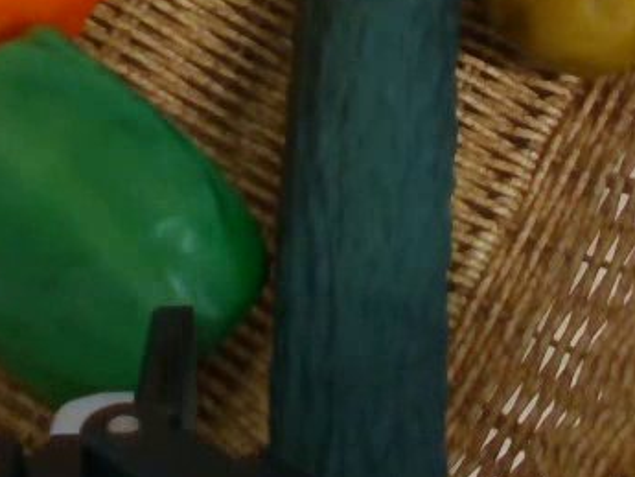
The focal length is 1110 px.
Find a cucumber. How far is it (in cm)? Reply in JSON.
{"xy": [359, 350], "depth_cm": 21.1}
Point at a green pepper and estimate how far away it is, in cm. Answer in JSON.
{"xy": [48, 212], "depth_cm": 22.1}
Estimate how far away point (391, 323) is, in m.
0.21
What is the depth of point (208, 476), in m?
0.12
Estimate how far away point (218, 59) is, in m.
0.30
